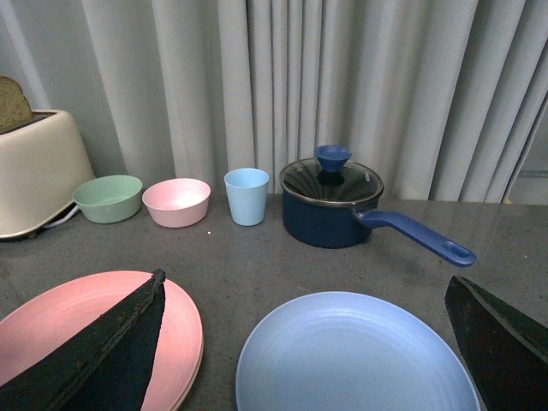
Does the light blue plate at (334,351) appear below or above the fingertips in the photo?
below

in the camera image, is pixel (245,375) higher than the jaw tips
no

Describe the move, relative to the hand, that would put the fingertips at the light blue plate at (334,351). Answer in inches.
right: 2.3; down: 10.1; forward: 6.8

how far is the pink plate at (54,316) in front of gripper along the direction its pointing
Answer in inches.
8.2

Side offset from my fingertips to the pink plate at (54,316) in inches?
left: 10.6

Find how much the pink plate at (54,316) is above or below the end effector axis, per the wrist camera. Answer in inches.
down: 9.5

